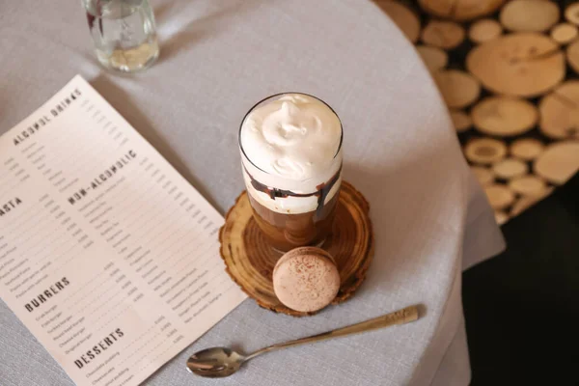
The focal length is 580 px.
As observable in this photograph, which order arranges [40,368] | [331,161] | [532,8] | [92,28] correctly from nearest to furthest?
[331,161]
[40,368]
[92,28]
[532,8]

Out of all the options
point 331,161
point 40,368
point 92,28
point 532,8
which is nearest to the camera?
point 331,161

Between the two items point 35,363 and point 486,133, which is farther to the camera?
point 486,133

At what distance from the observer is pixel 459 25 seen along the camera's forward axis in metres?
1.19

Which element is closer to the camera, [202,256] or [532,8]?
[202,256]

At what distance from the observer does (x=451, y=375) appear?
27.9 inches

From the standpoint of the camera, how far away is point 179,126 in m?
0.71

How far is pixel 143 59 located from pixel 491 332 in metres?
0.80

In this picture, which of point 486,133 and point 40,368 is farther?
point 486,133

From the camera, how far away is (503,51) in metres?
1.18

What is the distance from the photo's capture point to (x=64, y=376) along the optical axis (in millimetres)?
575

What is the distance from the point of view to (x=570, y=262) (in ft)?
3.65

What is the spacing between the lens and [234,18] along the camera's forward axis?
2.54ft

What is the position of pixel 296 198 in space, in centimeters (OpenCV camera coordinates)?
(1, 0, 51)

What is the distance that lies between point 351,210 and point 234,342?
0.62 feet

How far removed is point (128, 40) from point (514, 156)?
0.89 meters

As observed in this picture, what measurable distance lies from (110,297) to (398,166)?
35cm

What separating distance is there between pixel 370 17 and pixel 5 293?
0.55 meters

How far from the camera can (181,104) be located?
0.72 meters

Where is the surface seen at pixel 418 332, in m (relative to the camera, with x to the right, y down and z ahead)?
(0.13, 0.14, 0.59)

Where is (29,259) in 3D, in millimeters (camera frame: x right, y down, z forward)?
(-284, 72, 632)

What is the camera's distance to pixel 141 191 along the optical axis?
0.67 m

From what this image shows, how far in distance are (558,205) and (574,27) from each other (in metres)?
0.36
